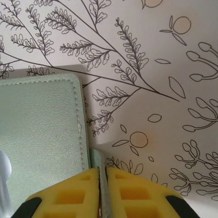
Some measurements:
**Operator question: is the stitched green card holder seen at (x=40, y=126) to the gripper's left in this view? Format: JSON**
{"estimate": true}

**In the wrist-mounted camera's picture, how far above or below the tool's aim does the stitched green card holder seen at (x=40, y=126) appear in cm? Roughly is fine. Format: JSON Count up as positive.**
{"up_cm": 2}

